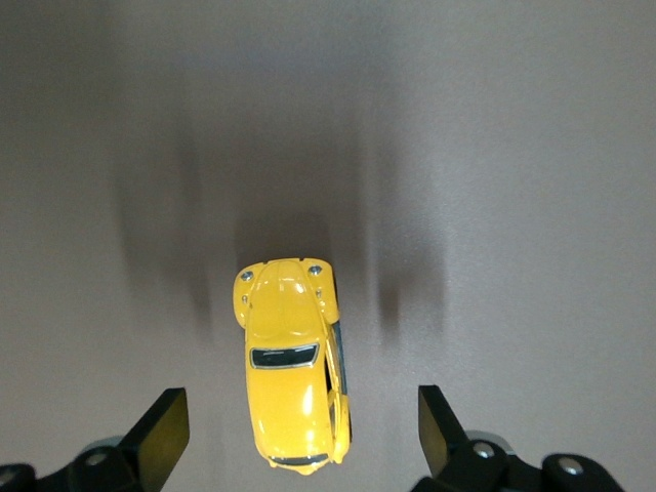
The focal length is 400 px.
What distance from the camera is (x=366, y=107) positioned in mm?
178

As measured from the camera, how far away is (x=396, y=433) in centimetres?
20.0

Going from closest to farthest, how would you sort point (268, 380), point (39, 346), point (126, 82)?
1. point (268, 380)
2. point (126, 82)
3. point (39, 346)

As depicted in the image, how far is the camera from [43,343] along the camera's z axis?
204mm

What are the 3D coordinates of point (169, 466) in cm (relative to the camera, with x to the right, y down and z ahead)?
(-5.4, 7.3, 13.1)

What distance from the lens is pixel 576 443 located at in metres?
0.194

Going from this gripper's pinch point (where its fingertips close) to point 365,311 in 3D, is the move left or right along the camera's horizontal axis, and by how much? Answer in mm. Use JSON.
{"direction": "right", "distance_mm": 28}

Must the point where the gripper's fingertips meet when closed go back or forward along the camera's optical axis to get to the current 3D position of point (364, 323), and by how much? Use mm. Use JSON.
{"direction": "forward", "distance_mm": 29}

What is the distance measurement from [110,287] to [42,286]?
3.6 centimetres

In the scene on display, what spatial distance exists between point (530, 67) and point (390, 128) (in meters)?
0.066

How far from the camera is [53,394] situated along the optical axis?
0.208 metres

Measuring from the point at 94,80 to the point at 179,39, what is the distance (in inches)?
1.78

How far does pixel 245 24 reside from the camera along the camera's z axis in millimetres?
176

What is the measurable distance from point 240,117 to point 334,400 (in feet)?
0.439

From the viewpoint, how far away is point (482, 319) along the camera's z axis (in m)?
0.188

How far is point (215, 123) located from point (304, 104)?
0.042m

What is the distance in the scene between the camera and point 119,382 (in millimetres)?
205

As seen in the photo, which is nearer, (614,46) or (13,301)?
(614,46)

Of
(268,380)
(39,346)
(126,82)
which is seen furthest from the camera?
(39,346)

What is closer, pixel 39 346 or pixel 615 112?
pixel 615 112

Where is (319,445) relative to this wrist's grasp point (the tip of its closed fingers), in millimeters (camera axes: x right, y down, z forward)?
(6, 23, 2)

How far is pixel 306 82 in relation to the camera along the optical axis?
178mm

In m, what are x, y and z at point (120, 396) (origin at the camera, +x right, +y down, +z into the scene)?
(-0.110, 0.078, 0.206)

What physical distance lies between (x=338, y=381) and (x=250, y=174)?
0.103 m

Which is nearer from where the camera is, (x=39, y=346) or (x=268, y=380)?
(x=268, y=380)

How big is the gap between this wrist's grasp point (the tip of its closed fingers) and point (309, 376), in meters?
0.008

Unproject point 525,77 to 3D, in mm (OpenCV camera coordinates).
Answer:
(85, -74, 172)
